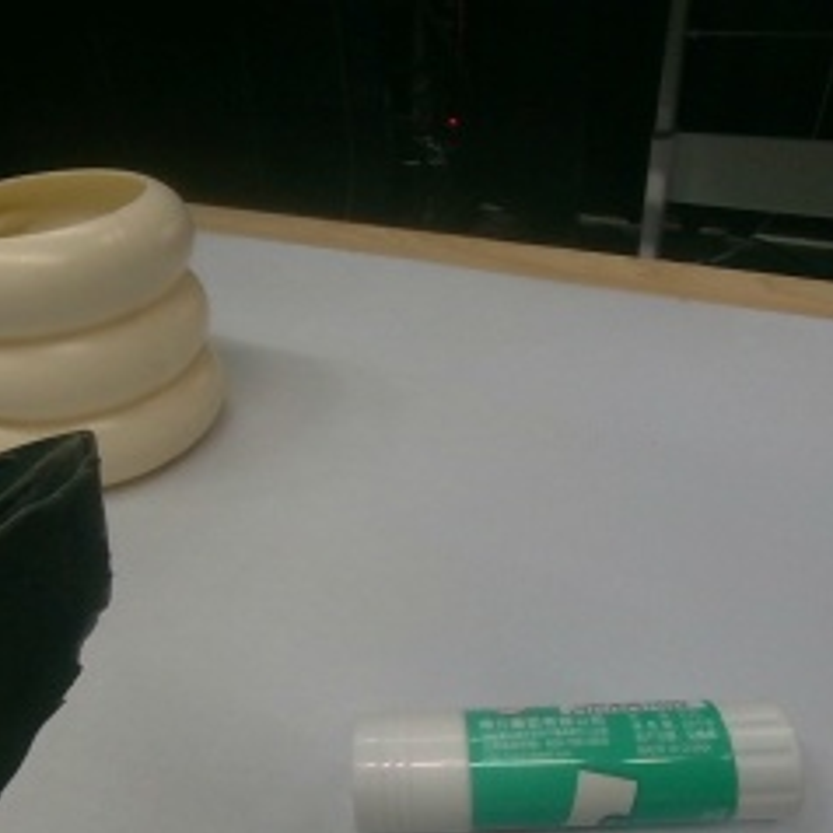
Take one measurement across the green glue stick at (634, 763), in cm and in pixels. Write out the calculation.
Real span ≈ 9.6 cm
Edge pixels: (356, 777), (800, 756)
Apparent span = sqrt((800 - 356)^2 + (777 - 756)^2) = 444 px
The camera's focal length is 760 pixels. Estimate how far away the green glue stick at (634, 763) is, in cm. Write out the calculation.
Distance from the camera = focal length * real span / apparent span = 760 * 9.6 / 444 = 16.4 cm
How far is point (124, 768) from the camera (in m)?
0.193
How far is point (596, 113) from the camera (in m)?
1.688
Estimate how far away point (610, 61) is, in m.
1.607
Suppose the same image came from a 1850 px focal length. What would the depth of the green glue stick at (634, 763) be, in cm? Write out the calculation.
Distance from the camera = focal length * real span / apparent span = 1850 * 9.6 / 444 = 40.0 cm
